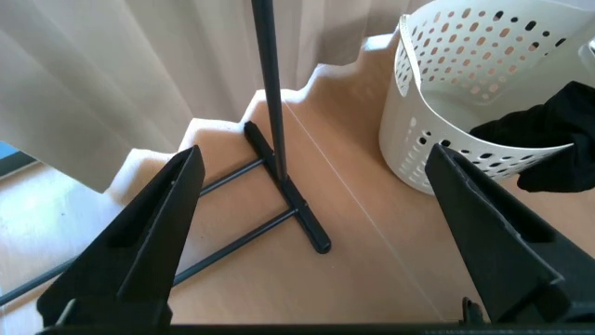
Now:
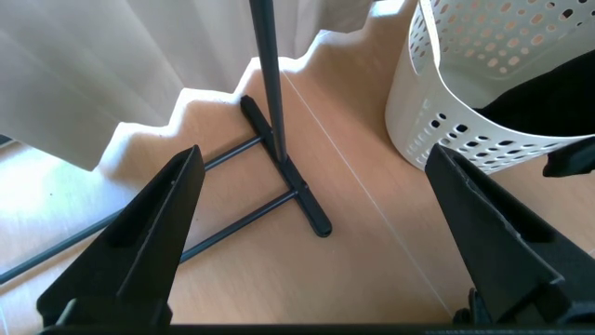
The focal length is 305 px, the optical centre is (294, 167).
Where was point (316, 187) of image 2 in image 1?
[315, 206]
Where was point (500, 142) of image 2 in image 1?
[481, 155]
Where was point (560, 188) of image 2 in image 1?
[548, 205]
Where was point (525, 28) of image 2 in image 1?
[501, 59]
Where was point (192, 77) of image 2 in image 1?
[202, 108]
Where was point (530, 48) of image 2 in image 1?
[506, 77]
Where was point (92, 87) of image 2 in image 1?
[111, 112]
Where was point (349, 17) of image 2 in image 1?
[343, 51]
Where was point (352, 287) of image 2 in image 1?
[352, 302]
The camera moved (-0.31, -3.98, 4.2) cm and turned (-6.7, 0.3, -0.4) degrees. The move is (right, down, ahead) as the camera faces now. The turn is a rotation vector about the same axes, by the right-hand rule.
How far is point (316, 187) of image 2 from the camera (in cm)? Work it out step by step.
In image 1: (315, 206)
Lens distortion: small
Corrected for the turn = (315, 206) rotated by (6.7, -0.3, 0.4) degrees = (313, 170)
Disparity in y = 170 - 187 = -17 px
Pixels from centre = 170 - 167 = 3 px
Depth = (focal length * move down - pixels from centre * move ahead) / disparity = (305 * (-3.98) - 3 * 4.2) / (-17) = (-1213.9 - 12.6) / (-17) = -1226.5 / (-17) = 72.1 cm
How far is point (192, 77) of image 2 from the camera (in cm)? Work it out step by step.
In image 1: (202, 108)
Lens distortion: small
Corrected for the turn = (202, 108) rotated by (6.7, -0.3, 0.4) degrees = (198, 69)
Disparity in y = 69 - 77 = -8 px, too small to triangulate
Depth ~ 72.1 cm
